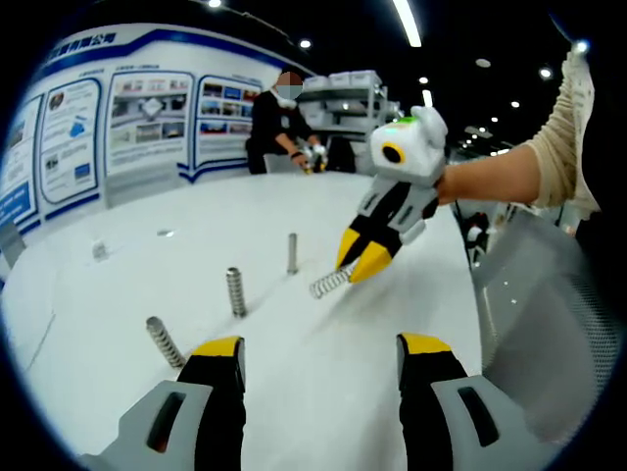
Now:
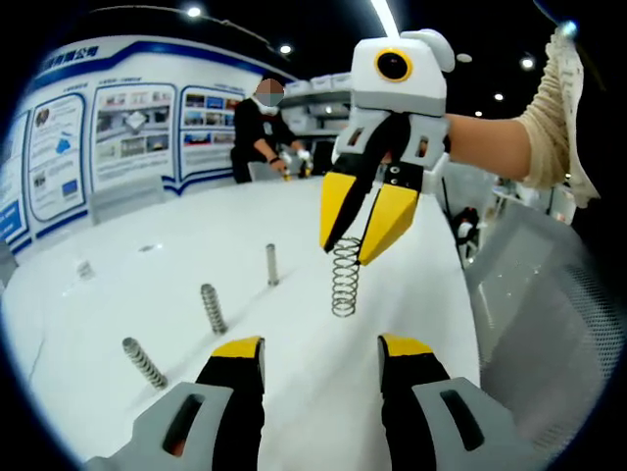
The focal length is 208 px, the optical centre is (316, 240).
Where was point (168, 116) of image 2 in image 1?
[185, 104]
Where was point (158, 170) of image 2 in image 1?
[172, 157]
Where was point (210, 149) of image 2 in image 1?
[225, 139]
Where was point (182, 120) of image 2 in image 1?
[199, 108]
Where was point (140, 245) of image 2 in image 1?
[158, 229]
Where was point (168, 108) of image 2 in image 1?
[186, 96]
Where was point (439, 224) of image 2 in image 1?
[450, 227]
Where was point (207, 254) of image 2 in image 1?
[226, 241]
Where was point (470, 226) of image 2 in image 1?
[480, 230]
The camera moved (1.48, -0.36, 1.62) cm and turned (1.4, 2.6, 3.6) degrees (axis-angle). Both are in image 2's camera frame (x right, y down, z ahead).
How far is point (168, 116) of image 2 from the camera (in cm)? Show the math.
Match in image 1: (185, 104)
Lens distortion: too large to triangulate
Depth by eye ~ 141.9 cm
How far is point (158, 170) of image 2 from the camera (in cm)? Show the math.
Match in image 1: (172, 157)
Lens distortion: too large to triangulate
Depth by eye ~ 153.8 cm
